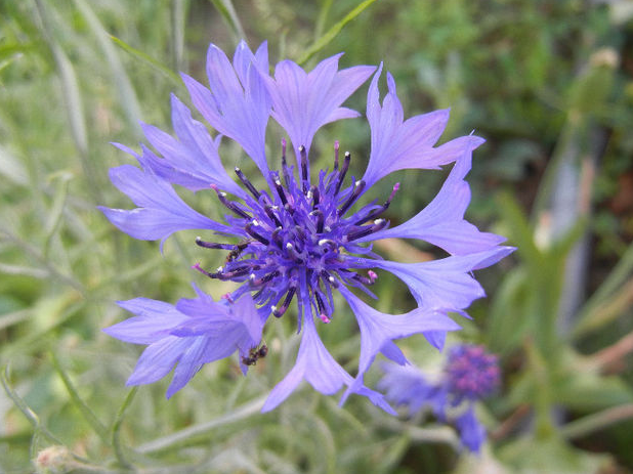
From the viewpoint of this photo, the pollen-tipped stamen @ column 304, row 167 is 102 mm away.
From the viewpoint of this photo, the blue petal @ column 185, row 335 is 83 mm away.
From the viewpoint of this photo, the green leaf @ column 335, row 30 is 93 mm away.
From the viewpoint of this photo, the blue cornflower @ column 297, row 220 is 102 mm away.
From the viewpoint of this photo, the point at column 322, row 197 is 104 mm away.
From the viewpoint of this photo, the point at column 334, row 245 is 100 mm away.
